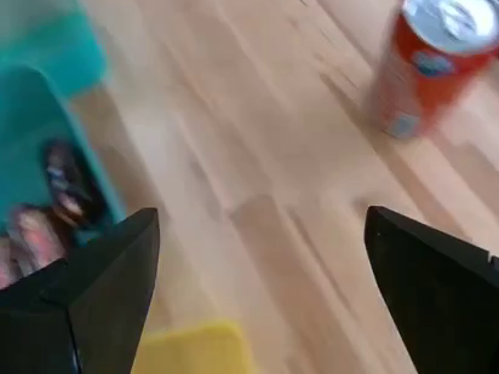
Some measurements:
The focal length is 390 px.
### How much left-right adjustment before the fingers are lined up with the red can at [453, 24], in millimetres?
118 millimetres right.

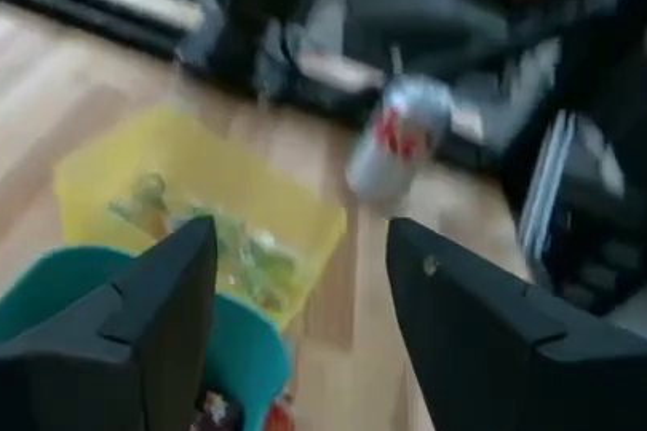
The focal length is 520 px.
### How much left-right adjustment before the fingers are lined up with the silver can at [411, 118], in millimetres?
122 millimetres right.

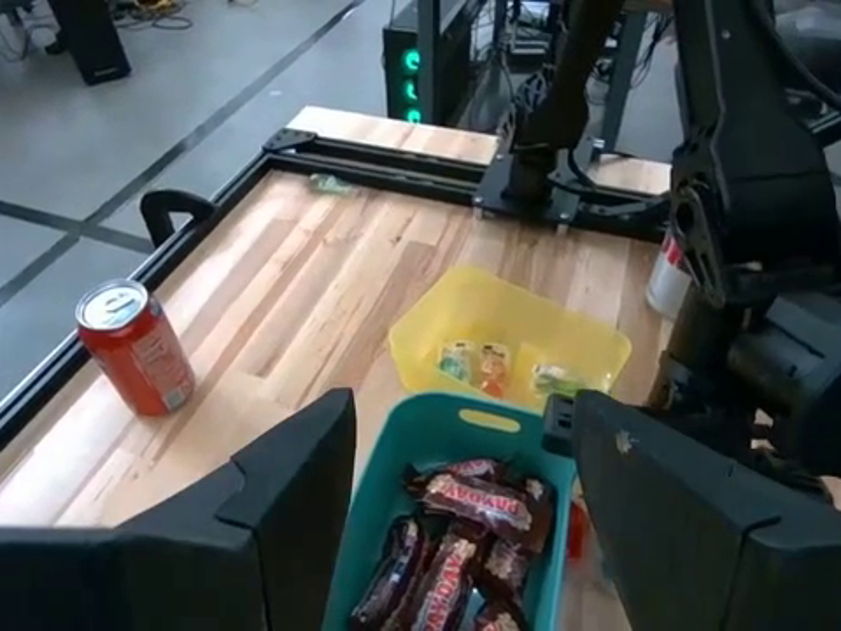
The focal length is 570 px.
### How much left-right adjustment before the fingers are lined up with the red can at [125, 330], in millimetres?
241 millimetres left.

